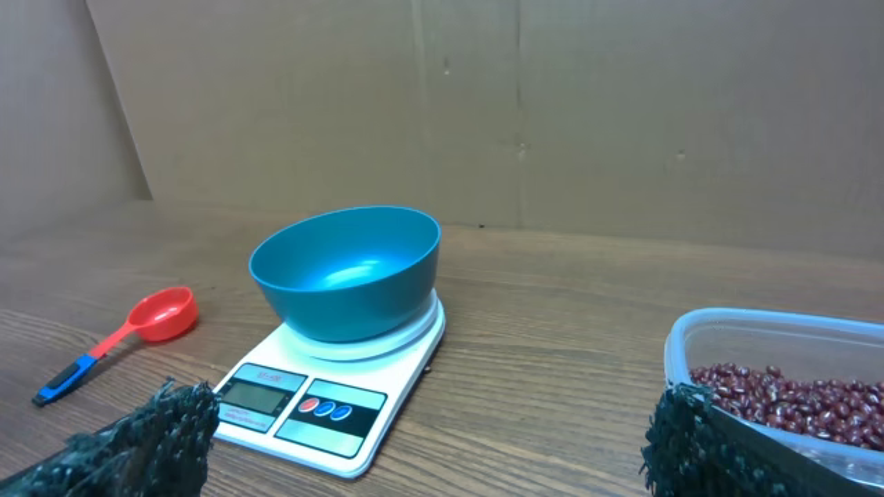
Prompt: In the frame, is the white scale @ [314, 394] left or right of the gripper jaws?
Response: left

Prompt: Picture-wise, does getting the white scale @ [314, 394] to the blue bowl @ [341, 269] require moving it down or up?
Response: up

Prompt: Which way — left or right — should the gripper slide to avoid the blue bowl @ [341, 269]?
Response: right

